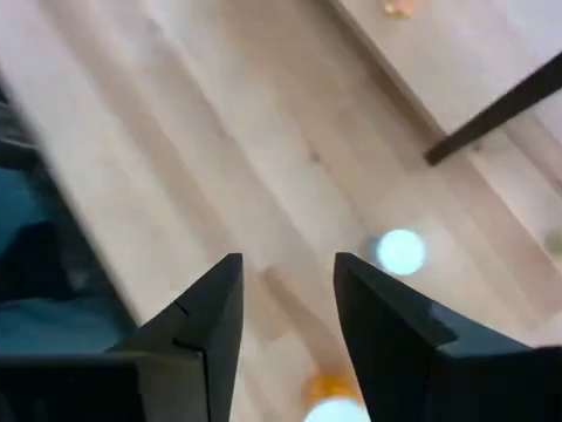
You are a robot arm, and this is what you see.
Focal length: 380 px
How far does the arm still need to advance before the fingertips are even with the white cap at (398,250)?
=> Around 10 centimeters forward.
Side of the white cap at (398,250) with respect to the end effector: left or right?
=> Right, no doubt.
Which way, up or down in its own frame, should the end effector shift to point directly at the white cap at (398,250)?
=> You'd move down.
